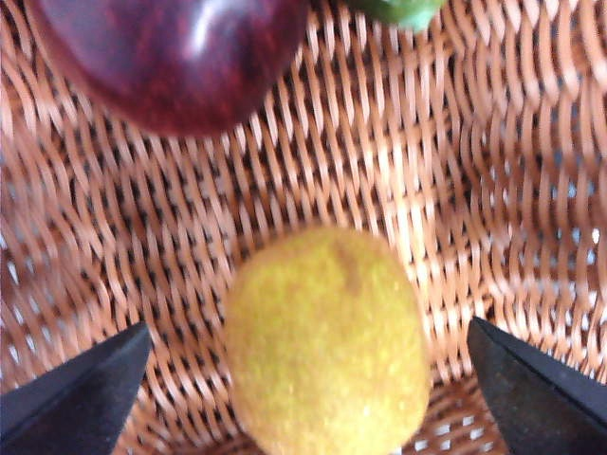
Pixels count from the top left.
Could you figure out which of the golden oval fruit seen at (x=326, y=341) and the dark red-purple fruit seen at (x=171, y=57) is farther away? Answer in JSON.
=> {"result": "golden oval fruit"}
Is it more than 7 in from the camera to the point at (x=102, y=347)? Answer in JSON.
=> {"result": false}
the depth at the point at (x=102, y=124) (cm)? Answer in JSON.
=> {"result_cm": 14.0}
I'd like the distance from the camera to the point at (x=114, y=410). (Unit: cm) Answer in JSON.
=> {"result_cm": 10.5}
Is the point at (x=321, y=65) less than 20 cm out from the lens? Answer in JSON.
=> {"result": true}
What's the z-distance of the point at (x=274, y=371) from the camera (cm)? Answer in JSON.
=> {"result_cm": 10.9}
